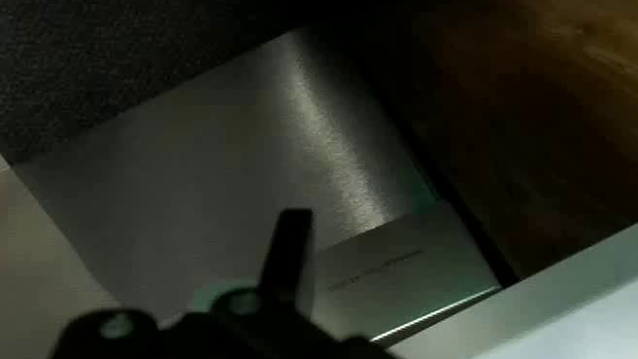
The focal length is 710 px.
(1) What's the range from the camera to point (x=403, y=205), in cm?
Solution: It's about 50.9cm away.
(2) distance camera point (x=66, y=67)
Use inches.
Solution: 43.9in from the camera.
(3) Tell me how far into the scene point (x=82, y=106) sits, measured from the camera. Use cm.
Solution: Close to 114.0cm.
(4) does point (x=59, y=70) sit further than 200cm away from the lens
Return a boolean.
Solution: False
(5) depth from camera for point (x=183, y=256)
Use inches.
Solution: About 23.2in from the camera.
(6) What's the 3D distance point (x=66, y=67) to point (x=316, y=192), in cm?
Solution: My estimate is 67.7cm.
